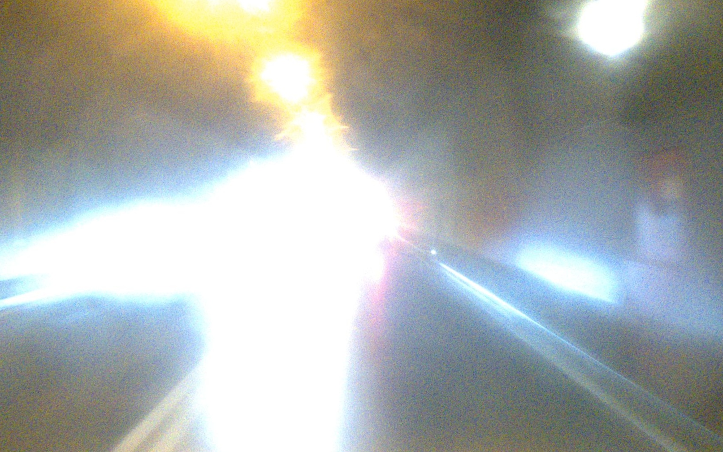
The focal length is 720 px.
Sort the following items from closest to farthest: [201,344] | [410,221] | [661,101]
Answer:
1. [201,344]
2. [661,101]
3. [410,221]

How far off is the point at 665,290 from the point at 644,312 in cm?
74

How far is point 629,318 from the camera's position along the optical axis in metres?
9.13

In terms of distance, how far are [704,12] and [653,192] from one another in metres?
2.42

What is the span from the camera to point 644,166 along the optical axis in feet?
31.7

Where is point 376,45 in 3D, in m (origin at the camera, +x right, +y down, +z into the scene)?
(0.34, -3.96, 16.52)

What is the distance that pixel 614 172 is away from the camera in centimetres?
1071

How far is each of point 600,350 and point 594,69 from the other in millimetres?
5290

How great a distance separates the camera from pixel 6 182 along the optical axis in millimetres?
13419

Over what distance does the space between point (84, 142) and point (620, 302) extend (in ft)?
41.8

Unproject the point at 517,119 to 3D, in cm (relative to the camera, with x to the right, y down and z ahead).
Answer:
(365, -238, 1679)

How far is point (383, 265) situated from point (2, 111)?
1551 cm

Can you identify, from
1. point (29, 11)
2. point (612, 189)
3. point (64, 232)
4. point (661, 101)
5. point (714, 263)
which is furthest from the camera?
point (64, 232)

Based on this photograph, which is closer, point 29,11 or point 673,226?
point 673,226

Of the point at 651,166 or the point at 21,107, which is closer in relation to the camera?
the point at 651,166

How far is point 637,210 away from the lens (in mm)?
9777

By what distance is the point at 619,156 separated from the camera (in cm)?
1022

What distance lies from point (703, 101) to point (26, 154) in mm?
12684

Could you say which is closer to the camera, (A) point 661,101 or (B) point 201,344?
(B) point 201,344

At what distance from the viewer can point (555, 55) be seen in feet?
41.4

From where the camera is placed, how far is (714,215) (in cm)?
772

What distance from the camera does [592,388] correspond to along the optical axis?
665cm

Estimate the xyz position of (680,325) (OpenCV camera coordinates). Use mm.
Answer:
(3579, 1066, 8114)
